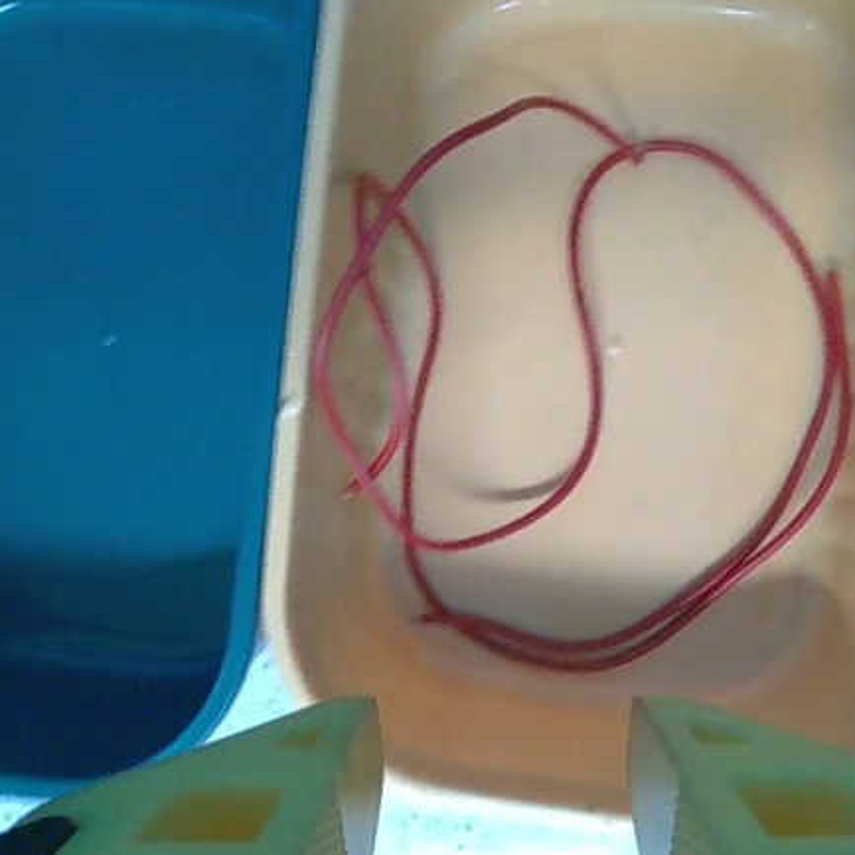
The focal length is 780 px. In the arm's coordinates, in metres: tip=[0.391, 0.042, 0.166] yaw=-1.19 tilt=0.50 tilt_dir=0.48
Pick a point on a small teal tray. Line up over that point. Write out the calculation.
Small teal tray: pixel (83, 133)
Going straight down, the gripper lands at: (528, 579)
Gap right in the picture ~ -0.145 m
Gap up in the picture ~ 0.147 m
Picture right, in the arm's axes = (cos(yaw), sin(yaw)) = (cos(-1.19), sin(-1.19)) = (0.372, -0.928)
Picture up, in the arm's axes = (-sin(yaw), cos(yaw)) = (0.928, 0.372)
Move = gap right * picture right + gap up * picture up = -0.145 * (0.372, -0.928) + 0.147 * (0.928, 0.372) = (0.082, 0.189) m
Target = tip + move = (0.391, 0.042) + (0.082, 0.189) = (0.473, 0.231) m
Length of the move = sqrt(0.082**2 + 0.189**2) = 0.206 m
Lined up before moving (within 0.02 m)? 0.206 >= 0.02, so no
